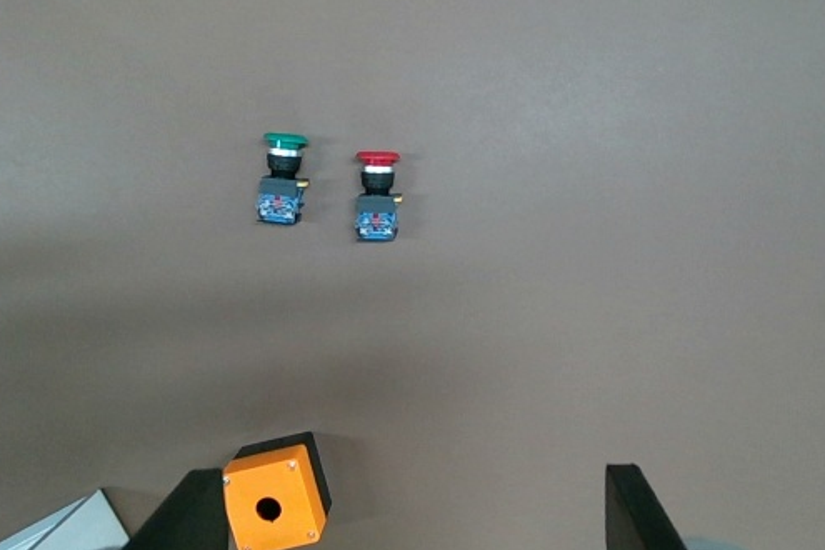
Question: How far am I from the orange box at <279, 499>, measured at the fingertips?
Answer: around 44 cm

